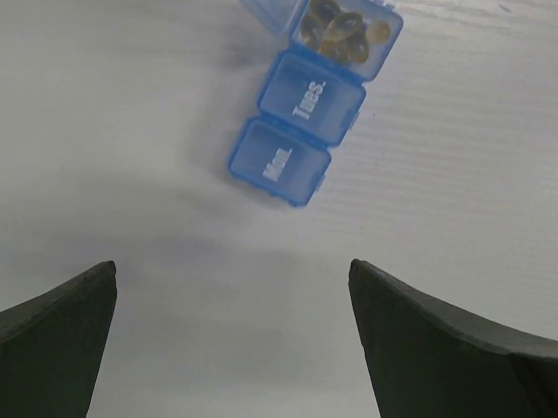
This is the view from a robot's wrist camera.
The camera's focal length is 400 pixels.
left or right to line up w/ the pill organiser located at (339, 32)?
Right.
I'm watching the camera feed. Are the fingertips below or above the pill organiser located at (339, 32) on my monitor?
Below.
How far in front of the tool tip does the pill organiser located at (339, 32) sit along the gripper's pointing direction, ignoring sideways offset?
0.075m.
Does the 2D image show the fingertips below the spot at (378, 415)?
No.
